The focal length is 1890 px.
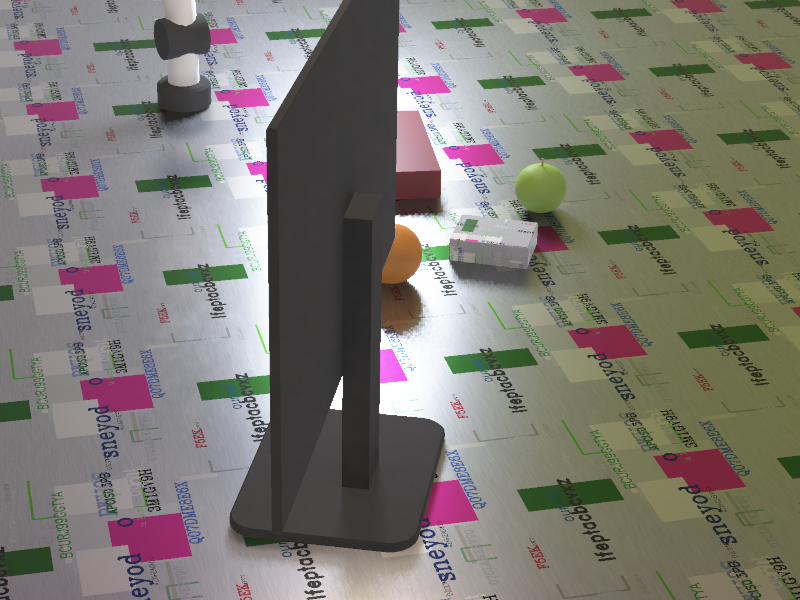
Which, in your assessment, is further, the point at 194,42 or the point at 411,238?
the point at 194,42

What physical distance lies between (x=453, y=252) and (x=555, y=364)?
0.259 meters

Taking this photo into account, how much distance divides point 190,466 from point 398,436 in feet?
0.654

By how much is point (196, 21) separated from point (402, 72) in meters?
0.337

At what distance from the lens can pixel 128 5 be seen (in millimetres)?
2957

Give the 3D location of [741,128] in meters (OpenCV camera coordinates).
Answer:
(0.460, -0.231, 2.547)

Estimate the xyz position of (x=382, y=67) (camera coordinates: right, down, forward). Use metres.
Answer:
(-0.016, -0.216, 1.752)

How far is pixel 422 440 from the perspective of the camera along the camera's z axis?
5.901 ft

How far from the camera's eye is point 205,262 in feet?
7.064

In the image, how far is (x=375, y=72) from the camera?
171.3cm

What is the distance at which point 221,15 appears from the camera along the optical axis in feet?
9.588

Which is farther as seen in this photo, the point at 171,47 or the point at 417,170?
the point at 171,47

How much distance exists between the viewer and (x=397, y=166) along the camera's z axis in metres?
2.316

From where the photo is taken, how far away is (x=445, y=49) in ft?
9.199

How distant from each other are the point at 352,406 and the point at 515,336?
369 millimetres

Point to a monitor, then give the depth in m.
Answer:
[335,306], 1.611 m

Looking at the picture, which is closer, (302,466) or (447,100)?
(302,466)

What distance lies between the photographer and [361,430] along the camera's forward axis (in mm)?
1693
